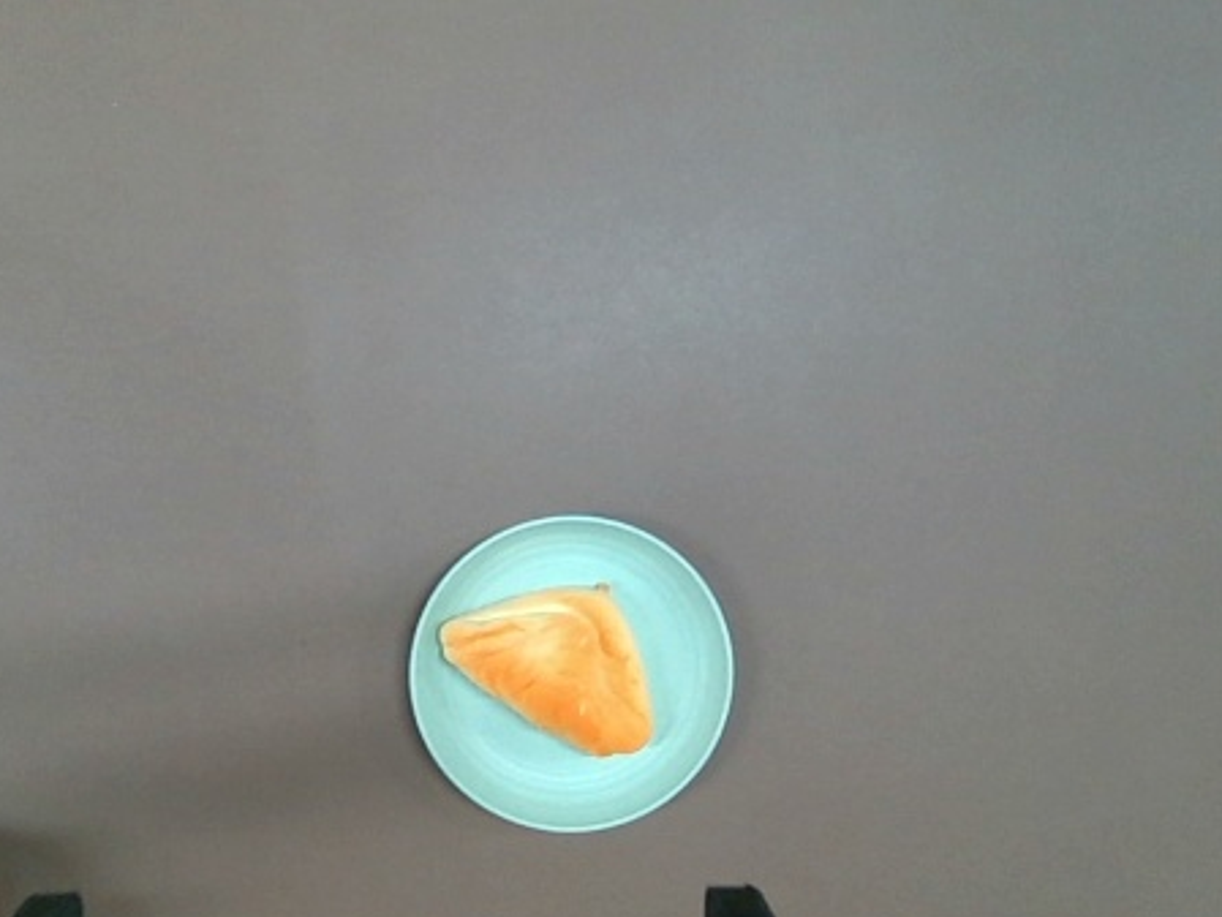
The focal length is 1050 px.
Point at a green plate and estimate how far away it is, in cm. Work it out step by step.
Position in the image: (510, 765)
Edge pixels: (457, 787), (683, 561)
Span in the image = sqrt((683 - 457)**2 + (787 - 561)**2) = 320 px
Real span ~ 19.9 cm
Distance from the camera = focal length * real span / span in the image = 1050 * 19.9 / 320 = 65.3 cm
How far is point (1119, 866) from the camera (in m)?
0.683
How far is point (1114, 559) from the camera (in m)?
0.664
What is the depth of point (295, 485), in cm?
66.0
